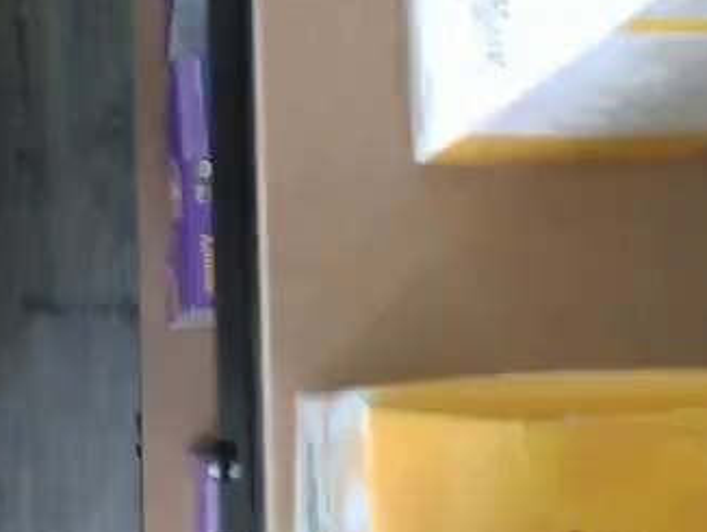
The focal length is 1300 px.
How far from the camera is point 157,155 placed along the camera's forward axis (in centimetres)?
89.3

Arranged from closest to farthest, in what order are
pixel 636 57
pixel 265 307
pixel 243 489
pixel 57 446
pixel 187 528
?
pixel 636 57 < pixel 265 307 < pixel 243 489 < pixel 187 528 < pixel 57 446

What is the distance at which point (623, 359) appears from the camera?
0.831 ft

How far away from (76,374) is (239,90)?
69.9 centimetres

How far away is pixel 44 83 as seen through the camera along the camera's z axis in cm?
95.4

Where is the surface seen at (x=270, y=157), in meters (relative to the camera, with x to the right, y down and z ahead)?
(-0.016, -0.020, 0.244)

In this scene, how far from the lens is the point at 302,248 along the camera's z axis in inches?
9.57

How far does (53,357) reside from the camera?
93.4 centimetres

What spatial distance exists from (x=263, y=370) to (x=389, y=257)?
3.2 cm

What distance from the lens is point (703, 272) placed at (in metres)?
0.257

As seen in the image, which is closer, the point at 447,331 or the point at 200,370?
the point at 447,331

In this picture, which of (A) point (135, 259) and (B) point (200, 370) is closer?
(B) point (200, 370)

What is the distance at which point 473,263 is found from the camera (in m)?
0.249

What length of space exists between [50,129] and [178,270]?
0.862 ft

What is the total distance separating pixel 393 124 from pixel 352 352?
0.144ft

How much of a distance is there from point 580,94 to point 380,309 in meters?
0.067

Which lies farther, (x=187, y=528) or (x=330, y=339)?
(x=187, y=528)

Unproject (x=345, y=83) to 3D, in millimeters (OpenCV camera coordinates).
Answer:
(-1, -35, 248)

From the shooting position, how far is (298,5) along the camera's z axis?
0.813ft

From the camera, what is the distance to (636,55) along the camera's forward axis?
0.172m

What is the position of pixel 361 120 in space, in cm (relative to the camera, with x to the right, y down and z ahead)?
(0.1, -2.7, 24.8)

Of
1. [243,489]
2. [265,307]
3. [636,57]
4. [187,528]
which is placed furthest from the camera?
[187,528]

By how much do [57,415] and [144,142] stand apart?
20.8 centimetres
